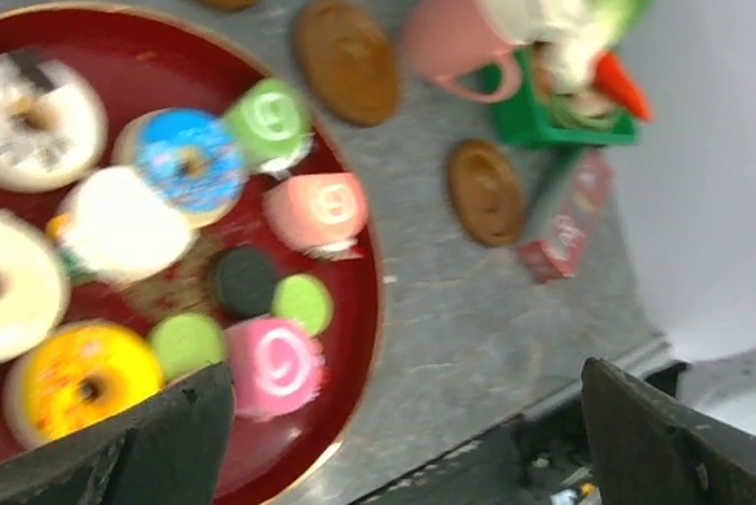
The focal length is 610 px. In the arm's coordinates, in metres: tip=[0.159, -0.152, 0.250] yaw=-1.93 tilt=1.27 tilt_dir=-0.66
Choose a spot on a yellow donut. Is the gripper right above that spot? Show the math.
Yellow donut: pixel (93, 369)
Where the gripper would land: (87, 423)
Error right in the image ≈ -0.009 m
Error up in the image ≈ 0.024 m
Image right, in the arm's axes = (cos(yaw), sin(yaw)) = (cos(-1.93), sin(-1.93)) = (-0.352, -0.936)
Image up, in the arm's axes = (-sin(yaw), cos(yaw)) = (0.936, -0.352)
Move = error right × image right + error up × image up = -0.009 × (-0.352, -0.936) + 0.024 × (0.936, -0.352) = (0.026, 0.000) m
New position = tip + move = (0.159, -0.152) + (0.026, 0.000) = (0.185, -0.152) m
Distance to move = √(0.026² + 0.000²) = 0.026 m
Lined up (within 0.02 m)? 0.026 ≥ 0.02, so no
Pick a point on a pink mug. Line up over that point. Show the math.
Pink mug: pixel (471, 22)
Where the gripper would land: (87, 423)
Error right in the image ≈ 0.222 m
Error up in the image ≈ 0.330 m
Image right, in the arm's axes = (cos(yaw), sin(yaw)) = (cos(-1.93), sin(-1.93)) = (-0.352, -0.936)
Image up, in the arm's axes = (-sin(yaw), cos(yaw)) = (0.936, -0.352)
Move = error right × image right + error up × image up = 0.222 × (-0.352, -0.936) + 0.330 × (0.936, -0.352) = (0.231, -0.324) m
New position = tip + move = (0.159, -0.152) + (0.231, -0.324) = (0.390, -0.476) m
Distance to move = √(0.231² + (-0.324)²) = 0.398 m
Lined up before the move (within 0.02 m)? 0.398 ≥ 0.02, so no
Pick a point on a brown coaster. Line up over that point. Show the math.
Brown coaster: pixel (344, 51)
Where the gripper would land: (87, 423)
Error right in the image ≈ 0.152 m
Error up in the image ≈ 0.307 m
Image right, in the arm's axes = (cos(yaw), sin(yaw)) = (cos(-1.93), sin(-1.93)) = (-0.352, -0.936)
Image up, in the arm's axes = (-sin(yaw), cos(yaw)) = (0.936, -0.352)
Move = error right × image right + error up × image up = 0.152 × (-0.352, -0.936) + 0.307 × (0.936, -0.352) = (0.234, -0.250) m
New position = tip + move = (0.159, -0.152) + (0.234, -0.250) = (0.393, -0.402) m
Distance to move = √(0.234² + (-0.250)²) = 0.342 m
Lined up before the move (within 0.02 m)? 0.342 ≥ 0.02, so no
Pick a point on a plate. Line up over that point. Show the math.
Plate: pixel (148, 61)
Where the gripper would land: (87, 423)
Error right in the image ≈ 0.002 m
Error up in the image ≈ 0.221 m
Image right, in the arm's axes = (cos(yaw), sin(yaw)) = (cos(-1.93), sin(-1.93)) = (-0.352, -0.936)
Image up, in the arm's axes = (-sin(yaw), cos(yaw)) = (0.936, -0.352)
Move = error right × image right + error up × image up = 0.002 × (-0.352, -0.936) + 0.221 × (0.936, -0.352) = (0.206, -0.080) m
New position = tip + move = (0.159, -0.152) + (0.206, -0.080) = (0.365, -0.232) m
Distance to move = √(0.206² + (-0.080)²) = 0.221 m
Lined up before the move (within 0.02 m)? 0.221 ≥ 0.02, so no
